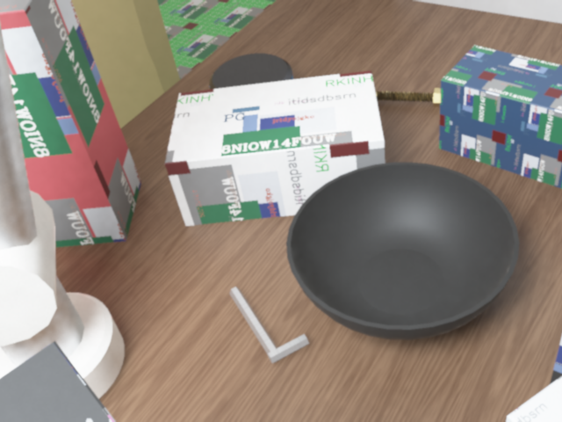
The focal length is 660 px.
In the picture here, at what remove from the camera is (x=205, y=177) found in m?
0.524

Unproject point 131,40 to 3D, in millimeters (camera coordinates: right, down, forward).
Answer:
(-242, -274, 1066)

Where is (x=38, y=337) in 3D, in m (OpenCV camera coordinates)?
(-0.150, 0.078, 0.411)

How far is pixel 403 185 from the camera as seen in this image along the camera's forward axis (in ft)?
1.669

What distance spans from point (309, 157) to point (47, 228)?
202 millimetres

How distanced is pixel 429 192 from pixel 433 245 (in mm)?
41

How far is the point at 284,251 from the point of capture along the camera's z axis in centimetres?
52.4

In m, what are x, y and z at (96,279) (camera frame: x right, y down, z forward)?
(-0.149, 0.055, 0.533)

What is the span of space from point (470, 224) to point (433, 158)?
4.39 inches

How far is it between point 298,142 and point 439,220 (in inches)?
4.89

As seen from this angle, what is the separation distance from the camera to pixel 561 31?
0.700m

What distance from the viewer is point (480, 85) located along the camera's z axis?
20.63 inches

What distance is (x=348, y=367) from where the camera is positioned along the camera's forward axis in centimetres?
43.9

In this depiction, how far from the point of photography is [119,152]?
0.563 metres

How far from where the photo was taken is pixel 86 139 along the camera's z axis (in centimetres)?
49.4

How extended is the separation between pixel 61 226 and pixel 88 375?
162mm

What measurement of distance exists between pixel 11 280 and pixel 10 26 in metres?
0.169

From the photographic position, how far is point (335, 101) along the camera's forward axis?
54.2 cm
